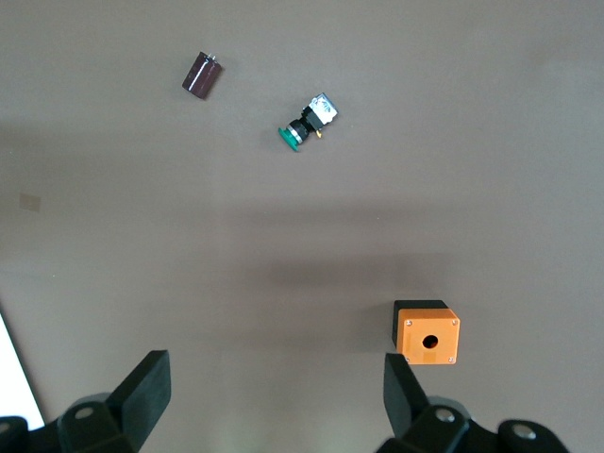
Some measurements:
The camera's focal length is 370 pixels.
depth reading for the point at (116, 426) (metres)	0.11
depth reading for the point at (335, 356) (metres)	0.58
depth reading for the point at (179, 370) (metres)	0.59
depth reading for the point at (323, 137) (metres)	0.51
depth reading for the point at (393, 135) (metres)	0.51
